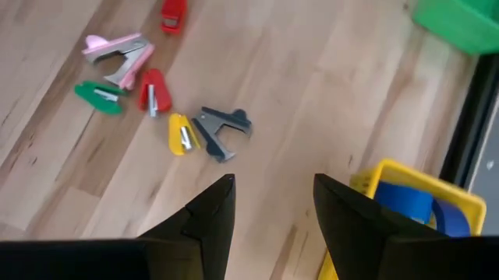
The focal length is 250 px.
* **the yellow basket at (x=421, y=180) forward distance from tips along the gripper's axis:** 0.098 m
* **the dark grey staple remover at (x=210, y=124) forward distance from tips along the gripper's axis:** 0.130 m
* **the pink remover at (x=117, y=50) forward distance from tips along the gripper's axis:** 0.148 m
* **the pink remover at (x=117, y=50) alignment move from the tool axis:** Left by 0.137 m and up by 0.052 m
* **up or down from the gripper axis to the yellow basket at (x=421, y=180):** Down
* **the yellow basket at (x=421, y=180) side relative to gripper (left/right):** Right
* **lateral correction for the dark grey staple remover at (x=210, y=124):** Left by 0.051 m
